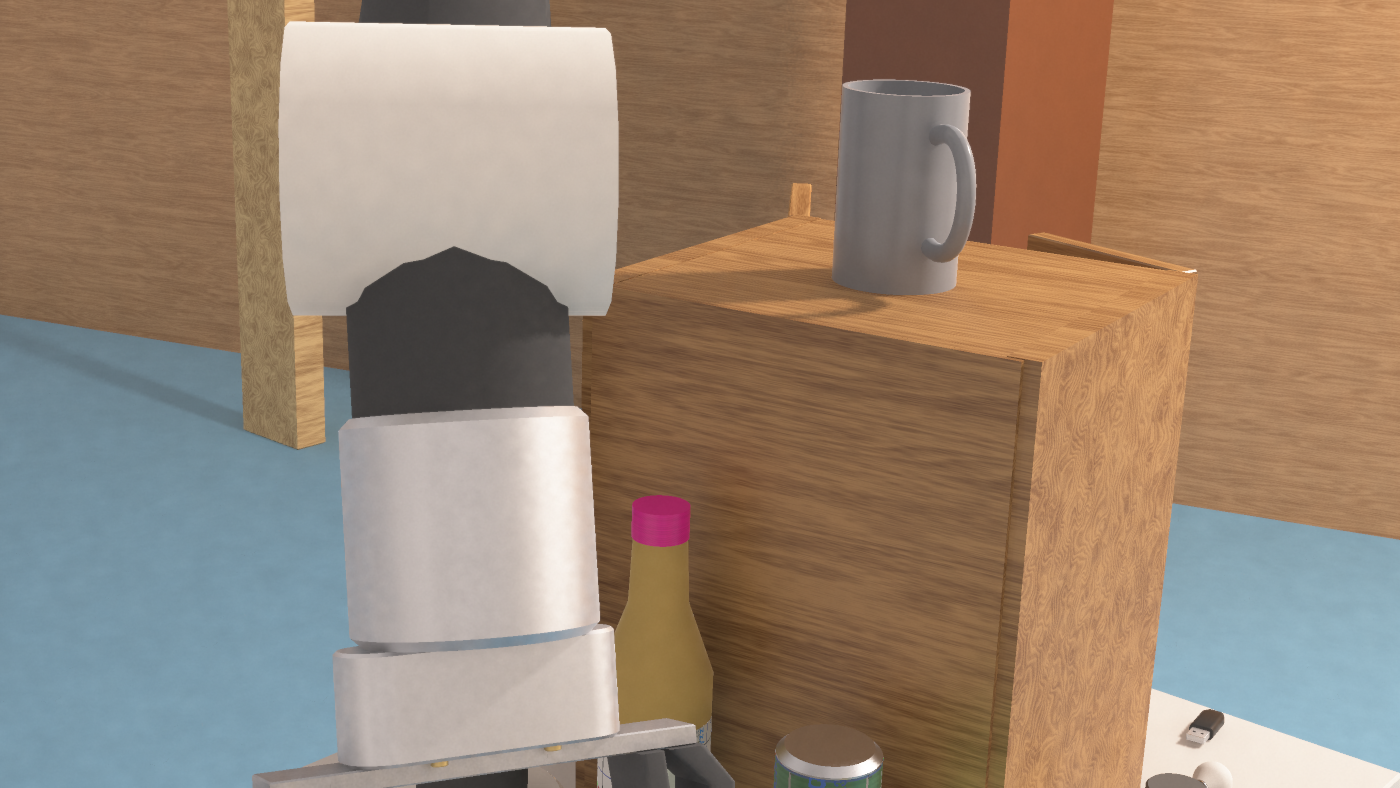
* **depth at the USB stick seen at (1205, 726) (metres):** 1.23
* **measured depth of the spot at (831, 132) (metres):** 3.98
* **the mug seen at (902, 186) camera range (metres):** 0.98
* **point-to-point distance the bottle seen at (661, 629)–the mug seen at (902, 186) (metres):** 0.26
